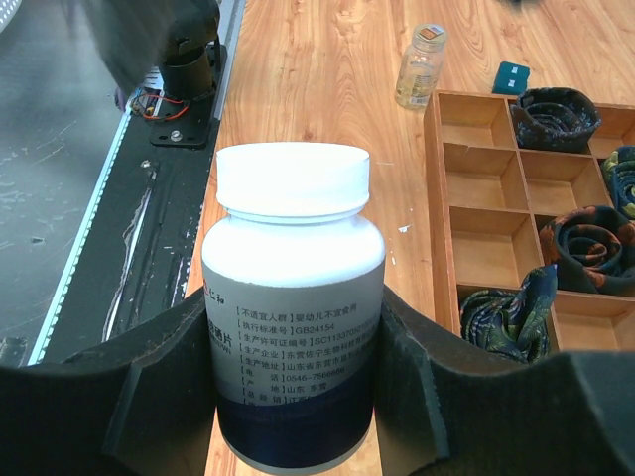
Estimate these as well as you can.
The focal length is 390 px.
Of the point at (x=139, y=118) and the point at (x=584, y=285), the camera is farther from the point at (x=139, y=118).
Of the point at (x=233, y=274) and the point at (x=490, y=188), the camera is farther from the point at (x=490, y=188).
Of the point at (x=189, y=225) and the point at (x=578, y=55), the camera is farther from the point at (x=578, y=55).
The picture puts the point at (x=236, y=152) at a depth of nine centimetres.
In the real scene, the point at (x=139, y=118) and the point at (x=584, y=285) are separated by fifty-three centimetres, point to point.
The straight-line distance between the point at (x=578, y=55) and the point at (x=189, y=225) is sixty-two centimetres.
